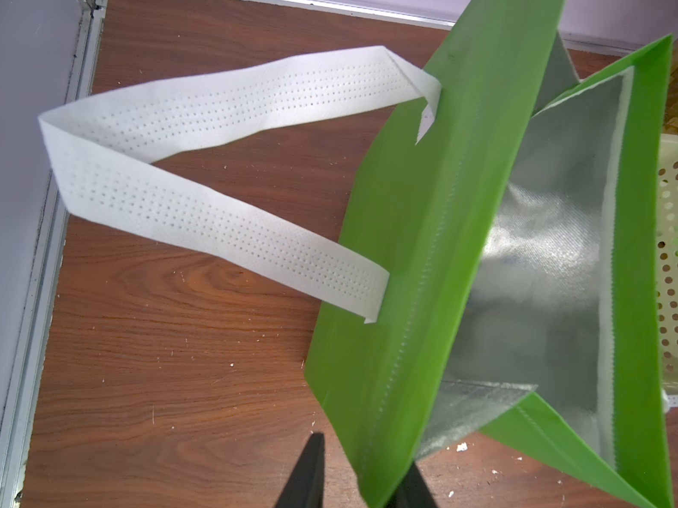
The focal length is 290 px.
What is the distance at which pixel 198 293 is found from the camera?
0.338 metres

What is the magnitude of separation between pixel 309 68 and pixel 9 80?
43.0 cm

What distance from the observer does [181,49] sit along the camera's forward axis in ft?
1.383

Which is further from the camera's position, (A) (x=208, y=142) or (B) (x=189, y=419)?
(B) (x=189, y=419)

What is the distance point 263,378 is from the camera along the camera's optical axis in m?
0.322

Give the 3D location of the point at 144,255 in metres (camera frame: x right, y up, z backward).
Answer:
(-0.225, -0.003, -0.344)

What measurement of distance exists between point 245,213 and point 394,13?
51.4 centimetres

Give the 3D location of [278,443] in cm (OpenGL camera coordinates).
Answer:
(-6.5, -19.5, -30.6)

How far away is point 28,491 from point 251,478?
210 mm

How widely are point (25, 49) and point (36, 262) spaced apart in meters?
0.233

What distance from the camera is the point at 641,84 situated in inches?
7.36

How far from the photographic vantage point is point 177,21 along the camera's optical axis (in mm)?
432

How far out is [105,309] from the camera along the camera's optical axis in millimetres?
325

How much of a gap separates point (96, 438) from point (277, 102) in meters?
0.364

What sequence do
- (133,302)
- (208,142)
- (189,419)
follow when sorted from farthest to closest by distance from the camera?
(133,302) → (189,419) → (208,142)

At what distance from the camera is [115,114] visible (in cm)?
9.9

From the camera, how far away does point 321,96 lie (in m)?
0.128

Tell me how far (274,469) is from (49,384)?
0.247 metres

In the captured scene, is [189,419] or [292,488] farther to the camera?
[189,419]

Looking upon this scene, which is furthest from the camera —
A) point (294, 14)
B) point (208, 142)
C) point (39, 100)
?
point (294, 14)

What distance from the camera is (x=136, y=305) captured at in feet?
1.080

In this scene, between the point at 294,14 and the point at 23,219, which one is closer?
the point at 23,219

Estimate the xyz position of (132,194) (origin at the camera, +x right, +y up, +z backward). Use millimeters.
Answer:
(-66, 17, -96)
